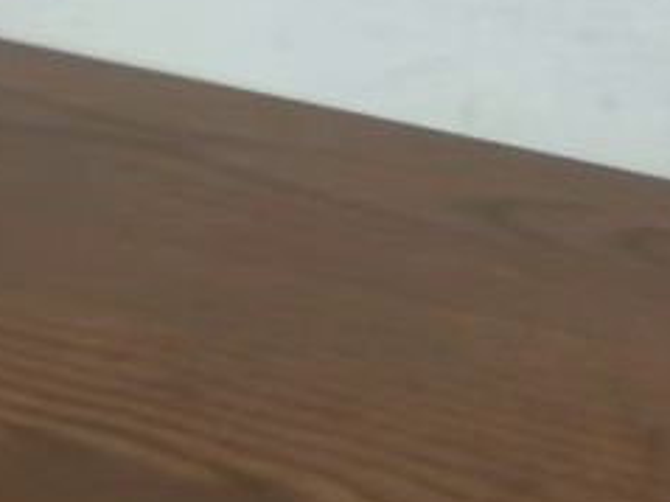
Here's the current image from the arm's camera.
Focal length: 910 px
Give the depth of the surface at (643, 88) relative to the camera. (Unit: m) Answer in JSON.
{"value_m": 0.573}
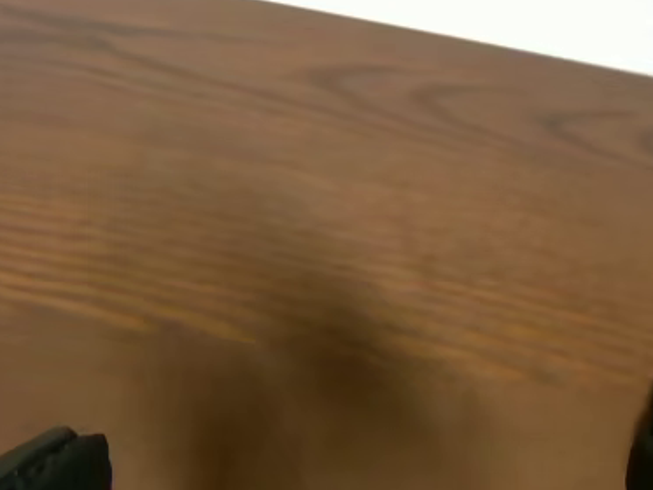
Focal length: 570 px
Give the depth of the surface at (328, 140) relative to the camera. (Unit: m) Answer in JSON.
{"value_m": 0.442}
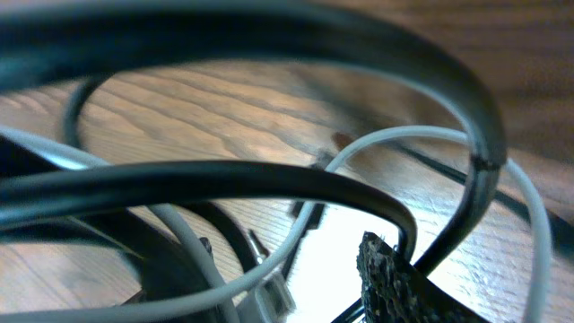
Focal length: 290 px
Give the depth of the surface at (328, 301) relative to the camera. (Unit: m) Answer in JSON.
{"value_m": 0.176}
